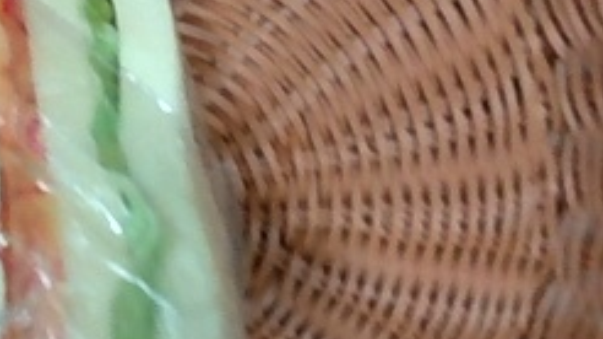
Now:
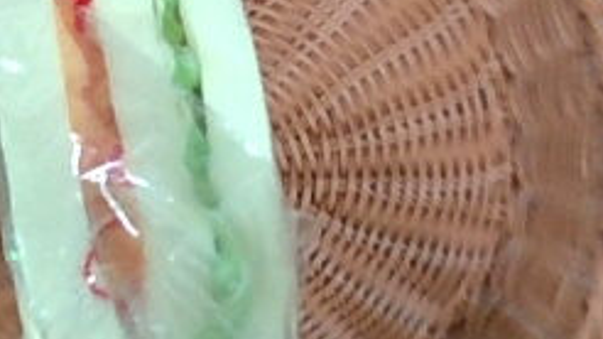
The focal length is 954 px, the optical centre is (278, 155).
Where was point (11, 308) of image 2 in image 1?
out of view
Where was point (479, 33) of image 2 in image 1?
out of view
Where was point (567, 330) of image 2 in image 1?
out of view
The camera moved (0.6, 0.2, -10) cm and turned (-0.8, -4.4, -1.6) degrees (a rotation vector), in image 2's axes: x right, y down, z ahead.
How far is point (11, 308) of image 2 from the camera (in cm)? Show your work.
Match in image 1: out of view, so can't triangulate
Estimated depth ≈ 36.3 cm
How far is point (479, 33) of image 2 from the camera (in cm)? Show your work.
Match in image 1: out of view, so can't triangulate
Estimated depth ≈ 32.3 cm
